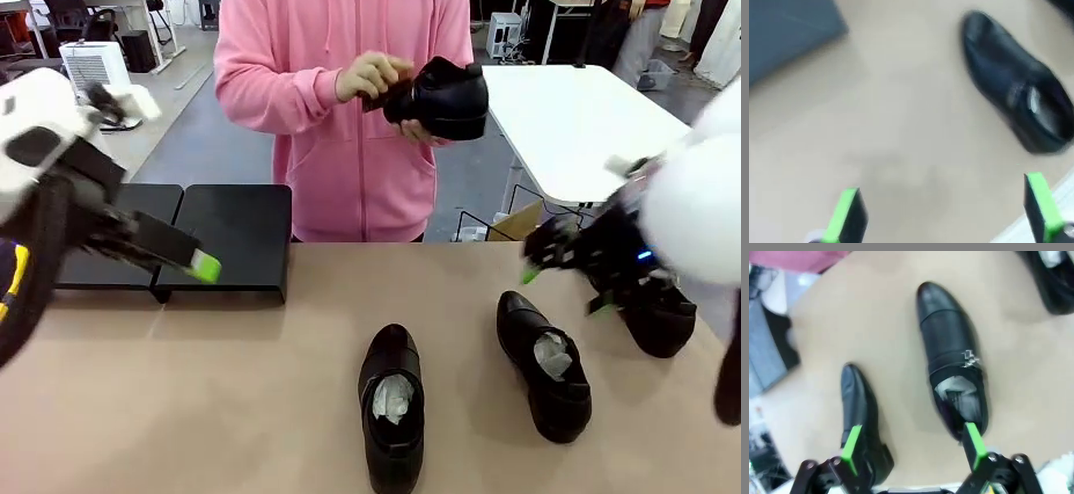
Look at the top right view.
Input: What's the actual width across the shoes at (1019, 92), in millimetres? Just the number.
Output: 94
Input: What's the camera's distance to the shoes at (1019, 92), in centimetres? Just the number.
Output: 40.5
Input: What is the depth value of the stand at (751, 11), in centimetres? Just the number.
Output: 34.3
